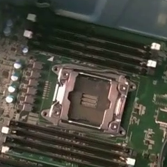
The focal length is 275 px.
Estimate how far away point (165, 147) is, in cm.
32.4
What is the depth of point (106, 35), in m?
0.327
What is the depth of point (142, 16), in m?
0.280
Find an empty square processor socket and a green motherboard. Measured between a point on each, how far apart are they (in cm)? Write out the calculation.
Empty square processor socket: pixel (87, 98), depth ≈ 32.9 cm
Green motherboard: pixel (165, 108), depth ≈ 33.0 cm
Offset across the image ≈ 9.4 cm
Depth offset = 33.0 - 32.9 = 0.1 cm
Total distance = sqrt(offset across the image^2 + depth offset^2) = sqrt(9.4^2 + 0.1^2) = 9.4 cm
